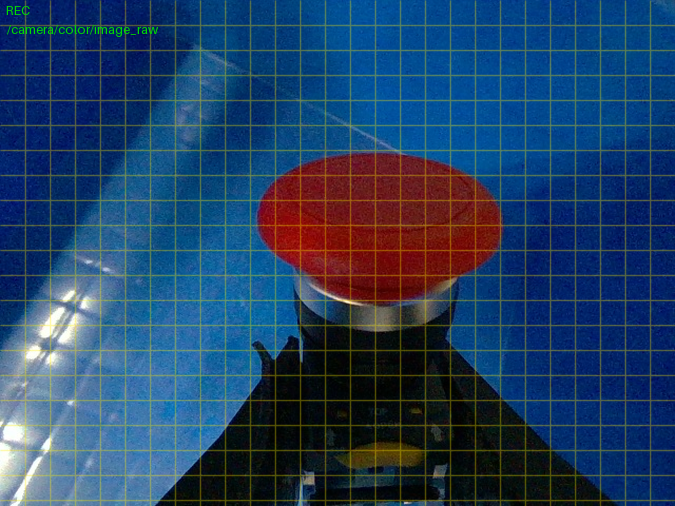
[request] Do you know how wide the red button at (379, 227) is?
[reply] 1.6 in
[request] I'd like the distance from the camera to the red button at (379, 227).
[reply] 2.5 in
